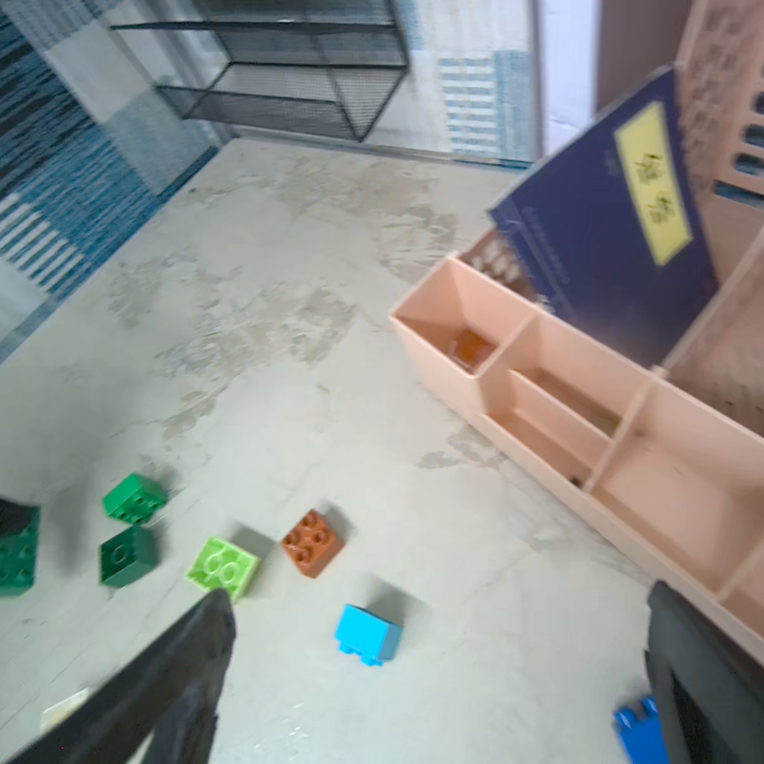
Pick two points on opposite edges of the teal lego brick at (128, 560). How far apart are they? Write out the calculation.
True size: about 4.0 cm
Edge pixels: (114, 537), (139, 578)
Size in pixels = sqrt((139 - 114)^2 + (578 - 537)^2) = 48 px
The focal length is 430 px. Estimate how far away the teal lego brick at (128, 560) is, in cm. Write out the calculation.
Distance = focal length * true size / size in pixels = 430 * 4.0 / 48 = 35.8 cm
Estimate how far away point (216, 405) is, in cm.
42.2
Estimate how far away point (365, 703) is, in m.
0.269
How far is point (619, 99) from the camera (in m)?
0.267
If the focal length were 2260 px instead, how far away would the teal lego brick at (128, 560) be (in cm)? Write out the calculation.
Distance = focal length * true size / size in pixels = 2260 * 4.0 / 48 = 188.3 cm
